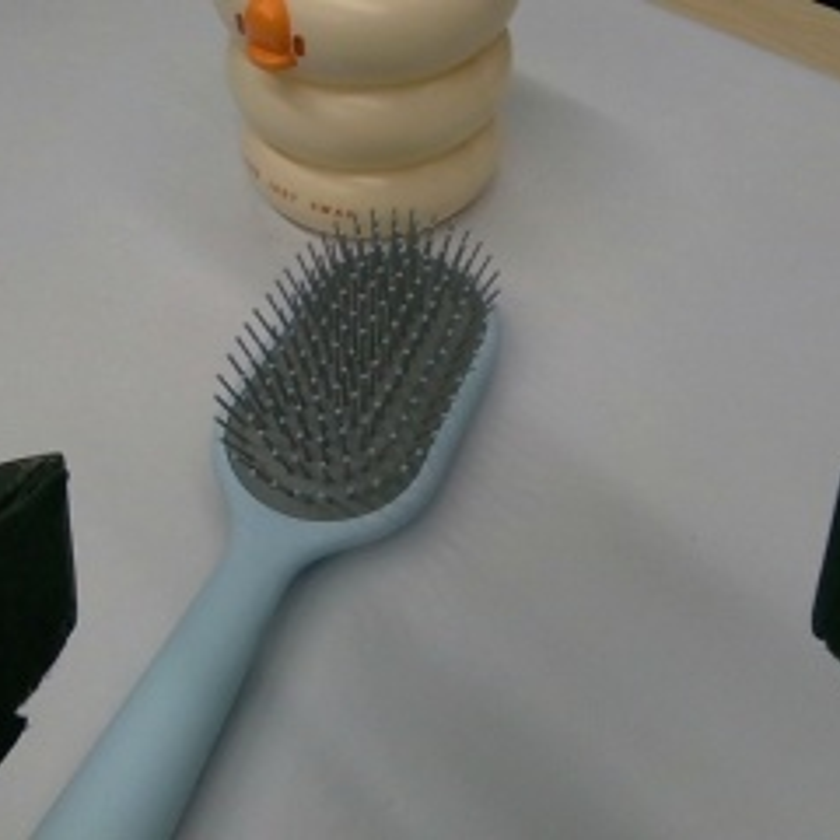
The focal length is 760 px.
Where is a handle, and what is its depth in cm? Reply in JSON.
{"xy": [124, 799], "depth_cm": 17.4}
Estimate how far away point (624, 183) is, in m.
0.309
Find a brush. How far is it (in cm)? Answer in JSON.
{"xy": [358, 362], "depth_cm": 23.4}
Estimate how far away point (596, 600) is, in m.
0.216
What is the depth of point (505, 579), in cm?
22.1
